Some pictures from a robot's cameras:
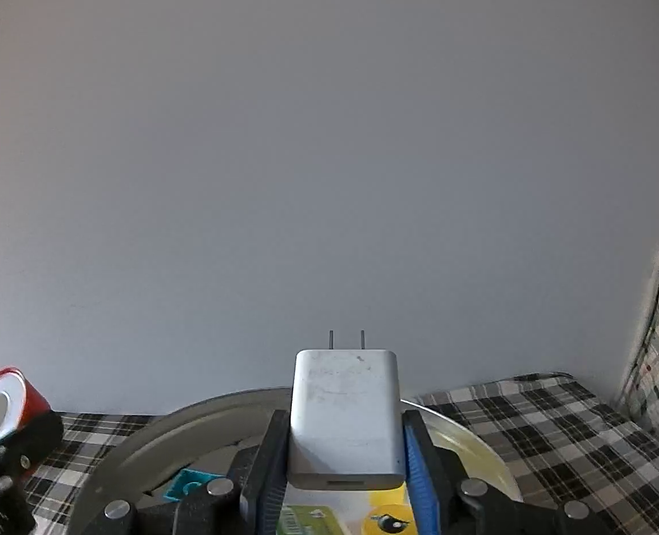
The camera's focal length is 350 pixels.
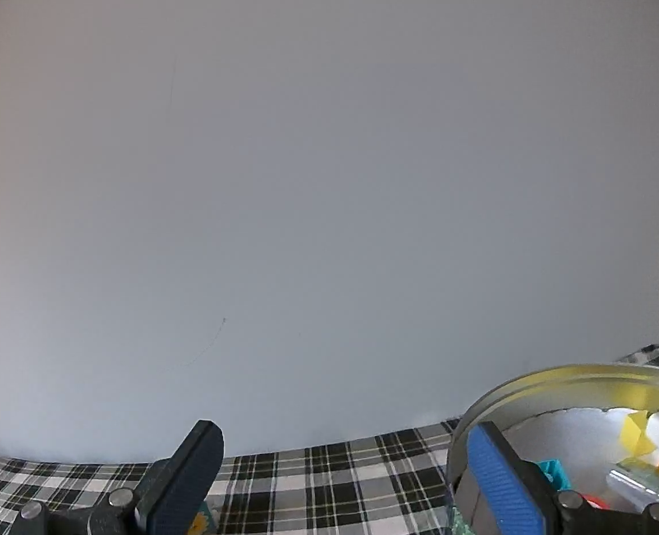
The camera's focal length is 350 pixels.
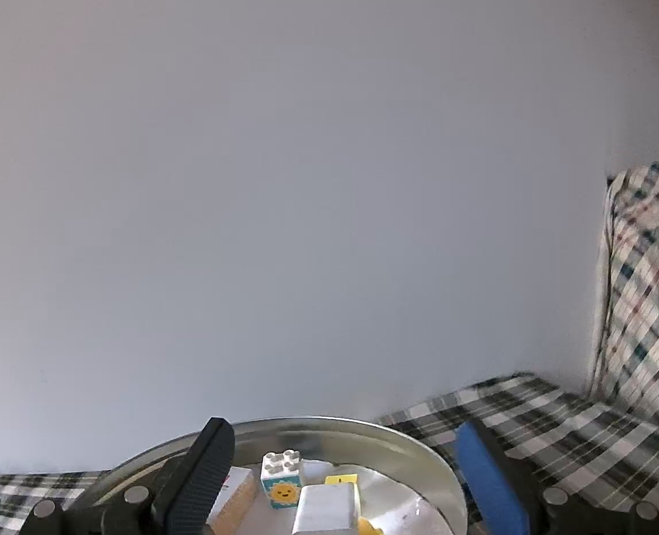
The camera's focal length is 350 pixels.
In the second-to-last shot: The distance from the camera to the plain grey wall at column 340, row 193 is 30.1cm.
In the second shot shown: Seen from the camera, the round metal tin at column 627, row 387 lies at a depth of 22.0cm.
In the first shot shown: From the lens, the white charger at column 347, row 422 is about 9.8cm away.
